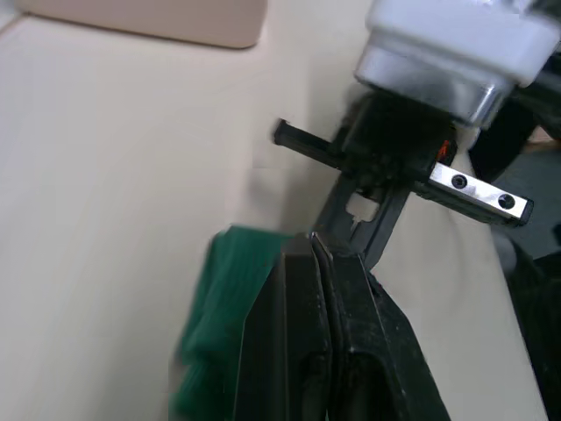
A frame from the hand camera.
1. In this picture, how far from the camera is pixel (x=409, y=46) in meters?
0.094
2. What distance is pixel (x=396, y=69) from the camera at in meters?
0.103
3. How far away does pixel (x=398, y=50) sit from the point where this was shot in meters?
0.097
